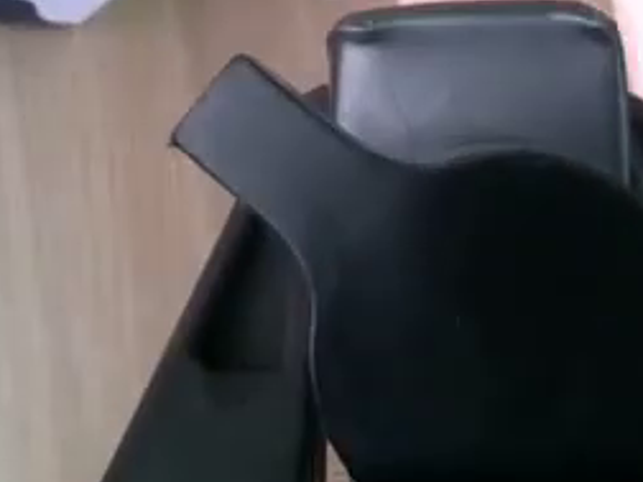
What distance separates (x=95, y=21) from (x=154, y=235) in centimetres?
11.9

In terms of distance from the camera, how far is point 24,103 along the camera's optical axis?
0.415 m

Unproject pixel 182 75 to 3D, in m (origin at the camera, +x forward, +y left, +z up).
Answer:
(0.486, 0.080, 0.097)

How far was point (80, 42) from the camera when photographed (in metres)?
0.442

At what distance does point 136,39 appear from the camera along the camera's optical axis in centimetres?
46.7

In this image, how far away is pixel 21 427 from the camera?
1.304 ft

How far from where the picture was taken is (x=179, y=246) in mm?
469

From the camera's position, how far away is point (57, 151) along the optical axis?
0.425 meters

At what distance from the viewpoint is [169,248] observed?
463mm

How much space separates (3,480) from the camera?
0.390 metres

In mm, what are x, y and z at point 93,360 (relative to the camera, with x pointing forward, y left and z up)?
(425, 110, -57)

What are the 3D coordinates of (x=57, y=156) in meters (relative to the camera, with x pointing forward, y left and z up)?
(0.425, 0.130, 0.043)

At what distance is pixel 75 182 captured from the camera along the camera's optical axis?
0.429 meters
